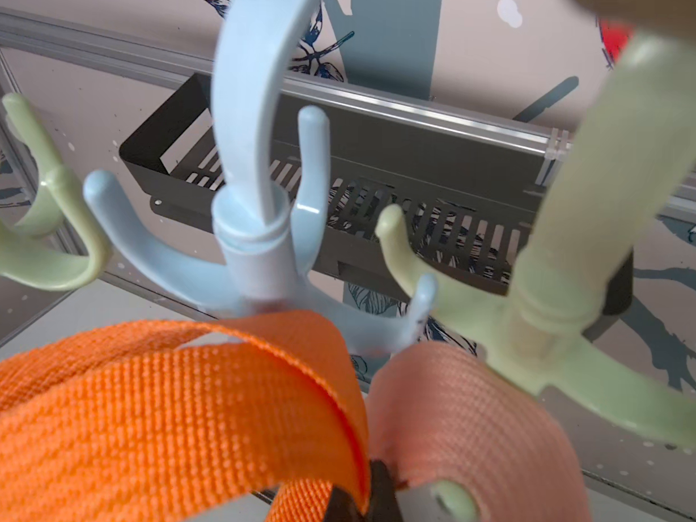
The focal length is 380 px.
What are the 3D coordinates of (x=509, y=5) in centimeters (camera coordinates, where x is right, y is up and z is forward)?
(13.1, 19.3, 30.5)

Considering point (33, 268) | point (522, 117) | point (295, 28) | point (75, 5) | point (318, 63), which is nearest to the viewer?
point (295, 28)

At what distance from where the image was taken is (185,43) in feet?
1.441

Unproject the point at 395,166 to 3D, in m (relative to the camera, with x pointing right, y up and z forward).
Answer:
(0.045, 0.083, 0.357)

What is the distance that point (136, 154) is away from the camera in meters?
0.339

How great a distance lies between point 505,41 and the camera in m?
0.319

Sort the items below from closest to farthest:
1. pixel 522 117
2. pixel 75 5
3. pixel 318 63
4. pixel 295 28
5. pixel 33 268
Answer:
1. pixel 295 28
2. pixel 33 268
3. pixel 522 117
4. pixel 318 63
5. pixel 75 5

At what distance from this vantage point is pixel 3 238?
4.52 inches

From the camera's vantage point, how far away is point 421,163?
13.56 inches

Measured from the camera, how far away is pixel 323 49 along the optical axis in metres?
0.386

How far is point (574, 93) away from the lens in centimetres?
31.7

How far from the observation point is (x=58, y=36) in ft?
1.494

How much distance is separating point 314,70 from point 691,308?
17.51 inches

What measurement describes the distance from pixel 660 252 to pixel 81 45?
2.131ft

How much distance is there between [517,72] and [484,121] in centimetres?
5.6

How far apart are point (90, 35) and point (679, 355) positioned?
0.734m

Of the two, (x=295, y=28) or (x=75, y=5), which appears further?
(x=75, y=5)

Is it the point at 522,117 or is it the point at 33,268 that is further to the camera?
the point at 522,117

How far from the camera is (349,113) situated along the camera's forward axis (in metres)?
0.343

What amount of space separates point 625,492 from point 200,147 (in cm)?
70.2

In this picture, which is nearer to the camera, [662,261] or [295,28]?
[295,28]

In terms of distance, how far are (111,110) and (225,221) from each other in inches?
22.92

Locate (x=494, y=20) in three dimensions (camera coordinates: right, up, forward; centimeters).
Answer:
(12.2, 18.7, 31.4)
